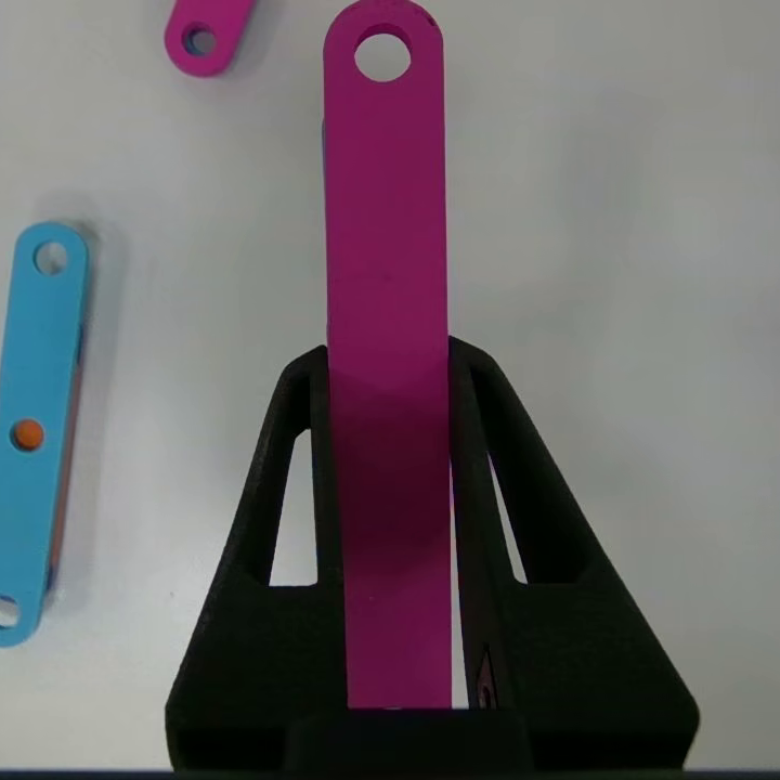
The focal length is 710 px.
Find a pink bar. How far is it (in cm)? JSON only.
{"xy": [387, 216], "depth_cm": 12.4}
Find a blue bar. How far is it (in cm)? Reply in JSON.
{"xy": [24, 434], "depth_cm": 20.1}
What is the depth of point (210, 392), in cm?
21.3
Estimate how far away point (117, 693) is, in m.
0.213
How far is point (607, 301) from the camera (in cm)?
22.0
